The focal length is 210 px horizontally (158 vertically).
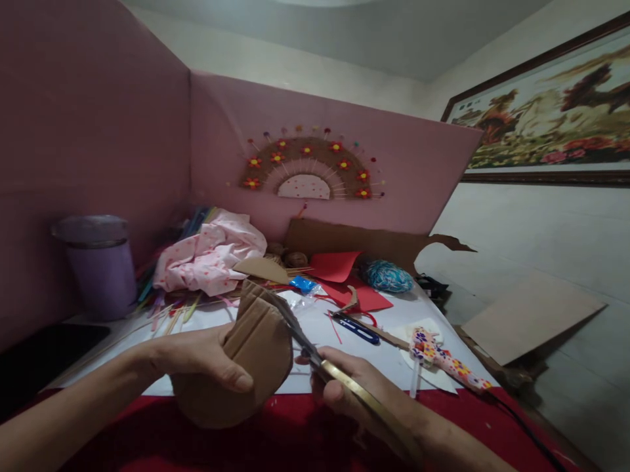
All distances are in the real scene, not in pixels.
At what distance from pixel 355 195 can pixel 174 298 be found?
0.555 meters

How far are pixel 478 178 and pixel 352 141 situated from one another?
138.6cm

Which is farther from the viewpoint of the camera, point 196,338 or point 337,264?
point 337,264

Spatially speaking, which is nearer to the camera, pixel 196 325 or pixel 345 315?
pixel 196 325

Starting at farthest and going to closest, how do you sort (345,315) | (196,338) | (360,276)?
(360,276) → (345,315) → (196,338)

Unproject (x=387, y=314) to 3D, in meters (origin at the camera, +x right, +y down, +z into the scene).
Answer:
(0.168, 0.242, 0.476)

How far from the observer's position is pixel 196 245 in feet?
1.517

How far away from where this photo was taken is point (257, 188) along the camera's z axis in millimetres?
585

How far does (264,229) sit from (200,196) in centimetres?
22.4

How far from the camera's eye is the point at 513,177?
1.253 metres

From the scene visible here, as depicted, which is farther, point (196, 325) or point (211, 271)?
point (211, 271)

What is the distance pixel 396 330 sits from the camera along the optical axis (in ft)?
1.393

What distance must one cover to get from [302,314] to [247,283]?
23.5 centimetres

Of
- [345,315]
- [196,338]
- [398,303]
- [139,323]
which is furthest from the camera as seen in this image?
[398,303]

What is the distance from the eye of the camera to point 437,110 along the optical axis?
211.0 centimetres

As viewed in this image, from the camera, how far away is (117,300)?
1.077 ft

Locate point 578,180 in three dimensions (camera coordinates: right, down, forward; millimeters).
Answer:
(1291, -361, 1025)

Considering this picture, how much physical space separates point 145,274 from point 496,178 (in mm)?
1864

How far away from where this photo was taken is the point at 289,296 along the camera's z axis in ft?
1.568

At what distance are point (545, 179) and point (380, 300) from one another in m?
1.374

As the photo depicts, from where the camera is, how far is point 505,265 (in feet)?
4.231

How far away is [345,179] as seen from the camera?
588mm

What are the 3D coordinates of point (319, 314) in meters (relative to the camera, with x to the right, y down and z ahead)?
(0.010, 0.223, 0.440)
